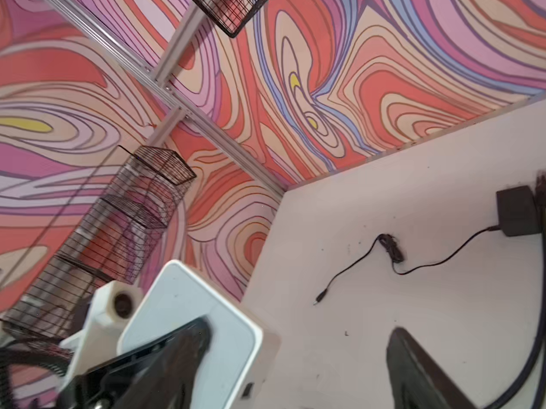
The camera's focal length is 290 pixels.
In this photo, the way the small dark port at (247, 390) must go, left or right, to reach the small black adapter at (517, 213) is right.
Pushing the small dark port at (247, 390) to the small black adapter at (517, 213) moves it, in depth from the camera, farther
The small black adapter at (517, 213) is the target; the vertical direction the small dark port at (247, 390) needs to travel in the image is up.
